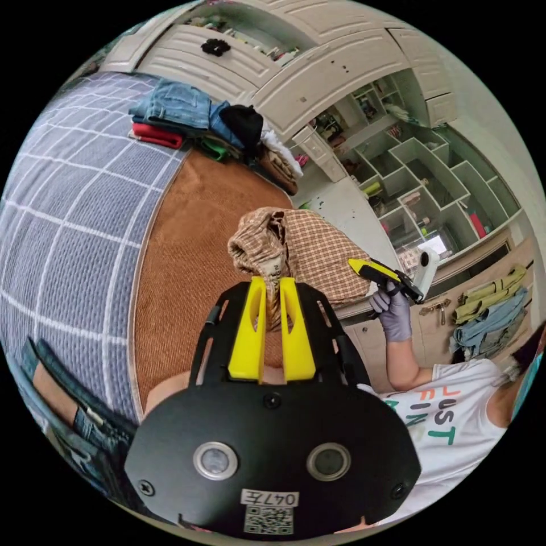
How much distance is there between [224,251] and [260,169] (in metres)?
0.874

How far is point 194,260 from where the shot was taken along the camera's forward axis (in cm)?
52.3

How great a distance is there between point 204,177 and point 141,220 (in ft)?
1.507

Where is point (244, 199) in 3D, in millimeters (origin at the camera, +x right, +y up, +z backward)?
(-179, 464, -880)

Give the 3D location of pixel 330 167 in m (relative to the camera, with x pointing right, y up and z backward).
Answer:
(0.903, 1.763, -2.113)

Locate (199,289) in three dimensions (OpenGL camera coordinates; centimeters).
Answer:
(-25.1, -3.8, -50.1)

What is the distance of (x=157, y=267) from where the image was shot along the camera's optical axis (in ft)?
1.366

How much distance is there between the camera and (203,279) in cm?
52.5

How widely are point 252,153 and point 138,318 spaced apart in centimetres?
124.5

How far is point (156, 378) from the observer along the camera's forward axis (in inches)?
11.68

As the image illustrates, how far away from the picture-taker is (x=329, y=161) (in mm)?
1999

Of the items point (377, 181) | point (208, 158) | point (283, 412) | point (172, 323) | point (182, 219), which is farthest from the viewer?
point (377, 181)

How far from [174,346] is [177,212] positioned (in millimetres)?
485

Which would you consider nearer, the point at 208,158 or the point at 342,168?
the point at 208,158

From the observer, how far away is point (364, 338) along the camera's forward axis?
169.9 cm

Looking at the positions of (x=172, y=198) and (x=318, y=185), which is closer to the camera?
(x=172, y=198)

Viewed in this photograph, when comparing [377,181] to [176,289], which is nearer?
[176,289]

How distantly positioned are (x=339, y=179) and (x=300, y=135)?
114.9 centimetres

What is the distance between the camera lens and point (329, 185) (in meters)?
2.499

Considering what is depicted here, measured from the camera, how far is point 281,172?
114.3cm

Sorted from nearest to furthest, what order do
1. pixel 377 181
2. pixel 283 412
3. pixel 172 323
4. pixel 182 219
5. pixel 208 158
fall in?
pixel 283 412
pixel 172 323
pixel 182 219
pixel 208 158
pixel 377 181

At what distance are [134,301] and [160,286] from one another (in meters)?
0.093

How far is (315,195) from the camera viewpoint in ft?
8.877
